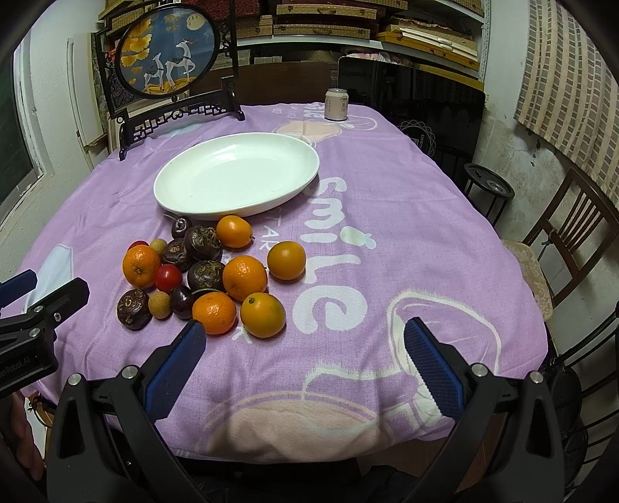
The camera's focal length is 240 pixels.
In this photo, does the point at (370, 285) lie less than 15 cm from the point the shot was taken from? no
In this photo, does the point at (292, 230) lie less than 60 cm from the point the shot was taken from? yes
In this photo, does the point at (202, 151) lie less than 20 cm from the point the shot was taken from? no
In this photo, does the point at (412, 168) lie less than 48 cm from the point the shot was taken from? yes
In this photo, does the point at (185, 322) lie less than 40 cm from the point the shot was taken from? yes
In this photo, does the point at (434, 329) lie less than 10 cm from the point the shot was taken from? no
